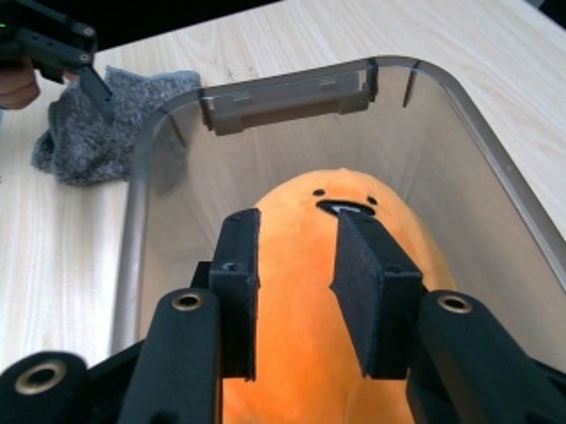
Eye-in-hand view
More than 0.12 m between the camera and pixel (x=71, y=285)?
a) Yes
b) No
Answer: a)
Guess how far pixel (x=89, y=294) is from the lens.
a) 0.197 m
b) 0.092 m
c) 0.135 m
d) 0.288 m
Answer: d)
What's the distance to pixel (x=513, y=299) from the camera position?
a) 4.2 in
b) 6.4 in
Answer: b)
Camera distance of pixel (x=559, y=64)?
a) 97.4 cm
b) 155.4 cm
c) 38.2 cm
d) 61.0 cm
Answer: c)
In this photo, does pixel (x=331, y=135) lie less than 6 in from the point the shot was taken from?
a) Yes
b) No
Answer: b)
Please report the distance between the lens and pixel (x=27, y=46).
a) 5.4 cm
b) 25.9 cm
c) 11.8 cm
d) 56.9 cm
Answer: b)
